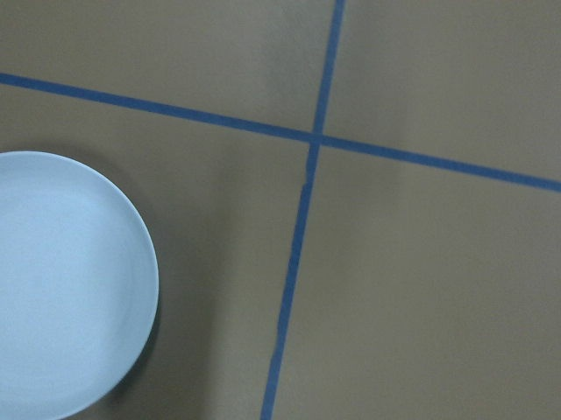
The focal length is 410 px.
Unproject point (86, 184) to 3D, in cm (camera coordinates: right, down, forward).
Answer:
(-17.4, -2.2, 36.1)

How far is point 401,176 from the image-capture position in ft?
1.283

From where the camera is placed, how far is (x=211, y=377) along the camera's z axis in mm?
370

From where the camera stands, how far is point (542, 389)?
38.1 centimetres

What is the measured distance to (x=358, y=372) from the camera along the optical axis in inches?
14.77

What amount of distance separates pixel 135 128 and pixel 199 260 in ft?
0.457

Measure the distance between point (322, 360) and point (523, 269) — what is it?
212mm

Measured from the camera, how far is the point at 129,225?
36.1 centimetres

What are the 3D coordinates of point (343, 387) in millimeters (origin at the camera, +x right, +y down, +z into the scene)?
(57, 165, 373)

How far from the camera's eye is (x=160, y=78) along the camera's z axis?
0.388m

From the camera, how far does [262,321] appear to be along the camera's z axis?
1.231ft

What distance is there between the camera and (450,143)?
1.298ft

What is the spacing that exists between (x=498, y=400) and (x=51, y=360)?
0.412 meters

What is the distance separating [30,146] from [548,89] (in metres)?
0.507

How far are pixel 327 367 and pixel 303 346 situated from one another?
0.095 feet

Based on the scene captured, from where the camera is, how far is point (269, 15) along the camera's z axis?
39.6cm

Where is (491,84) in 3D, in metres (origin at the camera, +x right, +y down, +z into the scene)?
(0.208, -0.124, 0.402)

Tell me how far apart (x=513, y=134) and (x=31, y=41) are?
18.74 inches

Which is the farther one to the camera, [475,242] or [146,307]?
[475,242]

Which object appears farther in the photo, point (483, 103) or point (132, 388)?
point (483, 103)

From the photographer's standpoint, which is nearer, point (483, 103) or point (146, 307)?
point (146, 307)
